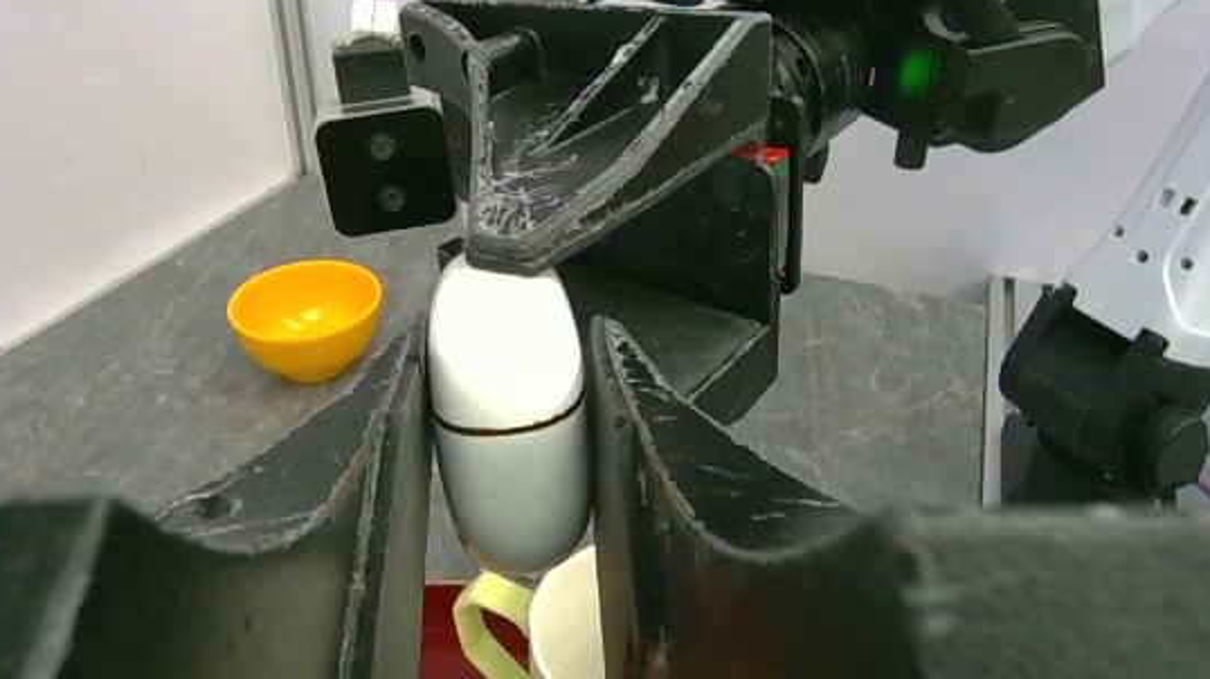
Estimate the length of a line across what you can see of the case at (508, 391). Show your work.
True size ≈ 4.3 cm
Edge pixels: (503, 275), (516, 576)
Size in pixels = √((516 − 503)² + (576 − 275)²) = 301 px
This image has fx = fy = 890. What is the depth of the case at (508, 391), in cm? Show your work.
Distance from the camera = focal length × true size / size in pixels = 890 × 4.3 / 301 = 12.7 cm
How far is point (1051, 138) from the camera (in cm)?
70.0
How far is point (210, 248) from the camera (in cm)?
84.8
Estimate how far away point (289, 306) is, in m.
0.682
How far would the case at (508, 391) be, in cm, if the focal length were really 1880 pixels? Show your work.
Distance from the camera = focal length × true size / size in pixels = 1880 × 4.3 / 301 = 26.9 cm
